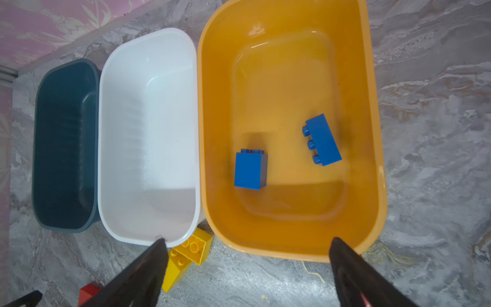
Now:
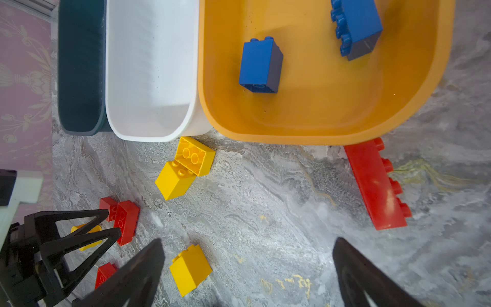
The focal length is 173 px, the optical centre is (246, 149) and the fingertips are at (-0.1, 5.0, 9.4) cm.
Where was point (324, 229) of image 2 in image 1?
[318, 305]
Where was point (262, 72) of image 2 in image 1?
[255, 180]
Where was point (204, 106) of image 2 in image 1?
[207, 215]
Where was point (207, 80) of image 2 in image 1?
[210, 193]
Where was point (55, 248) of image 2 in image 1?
out of view
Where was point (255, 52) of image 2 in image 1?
[247, 162]
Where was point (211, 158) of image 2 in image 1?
[210, 243]
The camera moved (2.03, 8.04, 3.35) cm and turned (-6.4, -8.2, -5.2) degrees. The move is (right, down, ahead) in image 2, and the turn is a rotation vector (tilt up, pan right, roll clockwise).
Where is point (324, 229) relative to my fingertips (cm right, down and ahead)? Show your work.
Same point in image 1: (318, 305)
Lens distortion: small, but non-square pixels can throw off triangulation
Depth by eye ≈ 17.3 cm
Right of the camera ≈ 7.7 cm
Down from the camera ≈ 7.5 cm
From the fingertips = (right, down, depth) - fingertips = (7.7, 7.5, 17.3) - (-0.1, 5.0, 9.4) = (7.8, 2.5, 7.9) cm
Between the fingers? no
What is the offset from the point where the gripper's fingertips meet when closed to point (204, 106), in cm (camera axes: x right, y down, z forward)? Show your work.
Same point in image 1: (207, 215)
Lens distortion: small, but non-square pixels can throw off triangulation
Depth by eye ≈ 15.4 cm
Right of the camera ≈ -3.8 cm
Down from the camera ≈ -3.6 cm
From the fingertips = (right, down, depth) - fingertips = (-3.8, -3.6, 15.4) - (-0.1, 5.0, 9.4) = (-3.7, -8.6, 6.0) cm
Between the fingers? no
